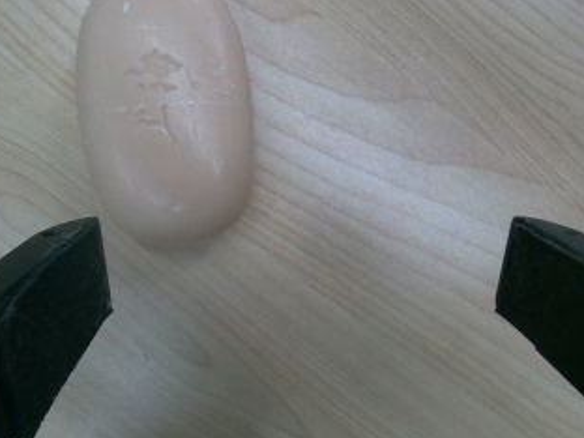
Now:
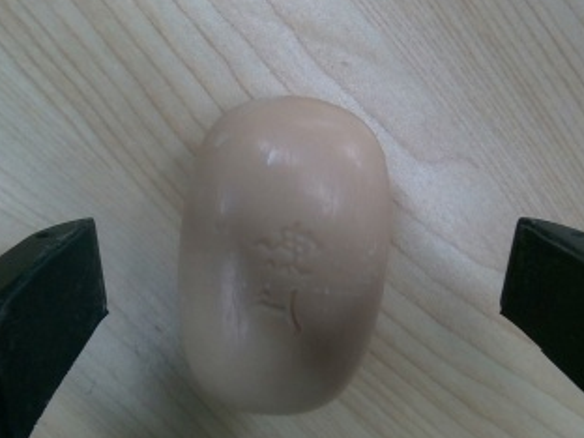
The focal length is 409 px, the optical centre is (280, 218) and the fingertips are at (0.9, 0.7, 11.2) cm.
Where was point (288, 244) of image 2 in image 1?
[151, 69]
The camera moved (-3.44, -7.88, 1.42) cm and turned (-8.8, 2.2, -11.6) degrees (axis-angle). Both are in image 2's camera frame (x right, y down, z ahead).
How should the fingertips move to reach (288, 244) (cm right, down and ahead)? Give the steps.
Same point in image 1: (151, 69)
Lens distortion: small
With the camera's turn undone = (151, 69) rotated by (8.8, -2.2, 11.6) degrees = (165, -37)
Parallax in y = -37 - 244 = -281 px
Pixels from centre = -37 - 218 = -255 px
Depth = (focal length × move down - pixels from centre × move ahead) / parallax = (409 × (-7.88) - (-255) × 1.42) / (-281) = (-3222.92 - (-362.1)) / (-281) = -2860.82 / (-281) = 10.2 cm
Right of the camera = (x - centre x) × depth / focal length = (288 - 280) × 10.2 / 409 = 0.2 cm
Down from the camera = (y - centre y) × depth / focal length = (244 - 218) × 10.2 / 409 = 0.6 cm
Offset = (right, down, depth) - fingertips = (0.2, 0.6, 10.2) - (0.9, 0.7, 11.2) = (-0.7, -0.1, -1.0) cm
Would closing now pinch that exact spot? yes
